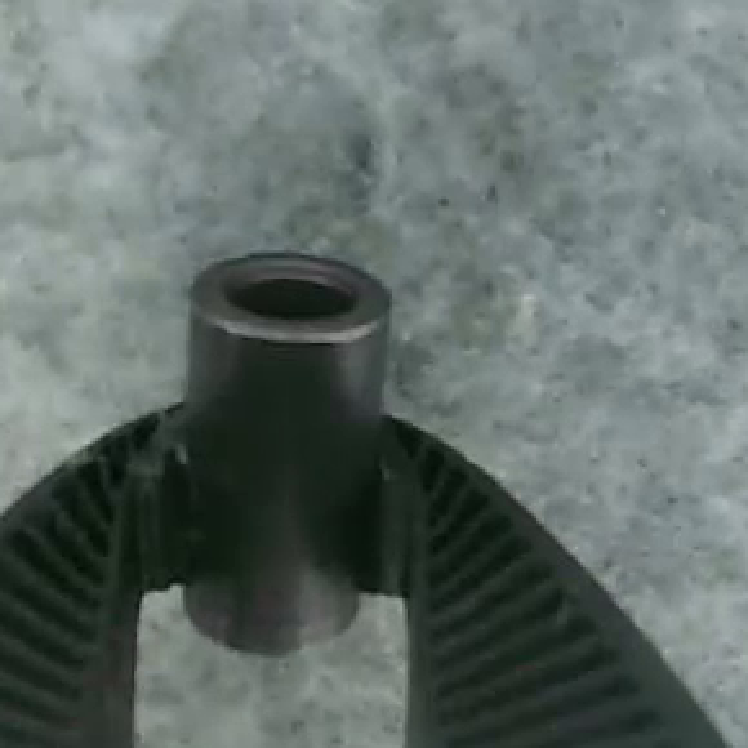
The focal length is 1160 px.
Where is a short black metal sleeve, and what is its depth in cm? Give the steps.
Pixel: (285, 388)
Edges: (281, 253), (285, 651)
Apparent span = sqrt((285 - 281)**2 + (651 - 253)**2) = 398 px
Actual span ~ 3.8 cm
Depth = focal length * actual span / apparent span = 1160 * 3.8 / 398 = 11.1 cm
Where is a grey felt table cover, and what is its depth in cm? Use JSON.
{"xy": [744, 27], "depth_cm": 12.6}
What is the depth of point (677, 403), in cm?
13.2
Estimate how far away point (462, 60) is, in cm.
12.4
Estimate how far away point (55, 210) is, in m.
0.125
